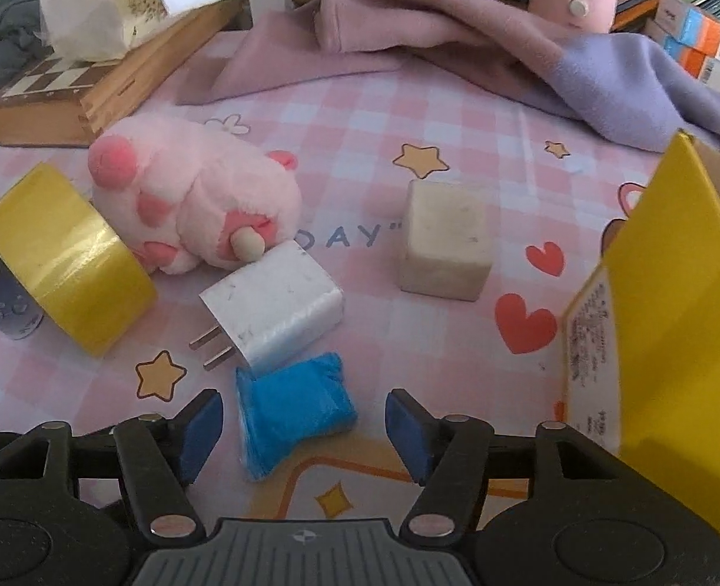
Operator: Next, the distance between the yellow tape roll near (66, 252) and the pink checked tablecloth near (364, 137). Use cm.
Robot: 20.2 centimeters.
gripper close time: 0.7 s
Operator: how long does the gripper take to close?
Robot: The gripper takes 0.7 s to close.
Operator: Estimate the camera's range to the crumpled blue packet near (294, 412). Use cm.
Robot: 16.0 centimeters.
Operator: Estimate how far from the lens the larger white charger block near (275, 305) is. Use cm.
Robot: 17.8 centimeters.
Operator: Which is farther out, the spot at pixel (547, 226) or the spot at pixel (183, 170)?
Robot: The spot at pixel (547, 226).
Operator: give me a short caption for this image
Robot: Gripper over a cluttered tabletop
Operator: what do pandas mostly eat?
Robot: Pandas mostly eat bamboo.
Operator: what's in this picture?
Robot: A gripper's view of a pink checked tablecloth with a plush toy, a white plug adapter, a pale block, a small blue packet and some yellow items on it.
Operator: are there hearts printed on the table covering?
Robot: Yes, red hearts.
